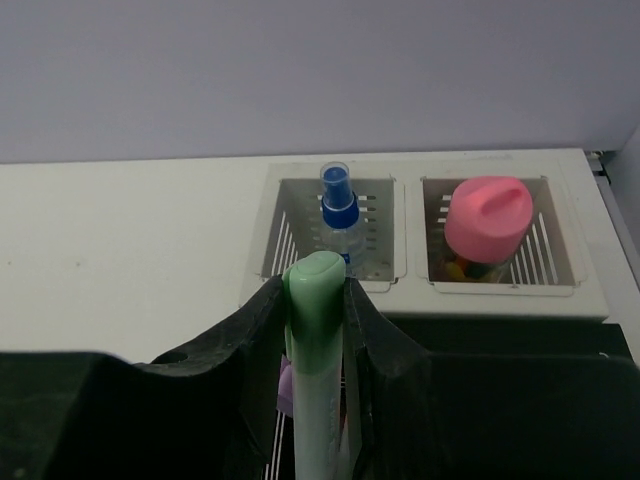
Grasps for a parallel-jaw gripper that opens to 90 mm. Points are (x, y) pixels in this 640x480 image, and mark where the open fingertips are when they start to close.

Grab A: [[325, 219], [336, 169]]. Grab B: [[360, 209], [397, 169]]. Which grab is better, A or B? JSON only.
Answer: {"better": "A", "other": "slips"}

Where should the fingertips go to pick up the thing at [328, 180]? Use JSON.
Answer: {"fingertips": [[305, 198], [369, 189]]}

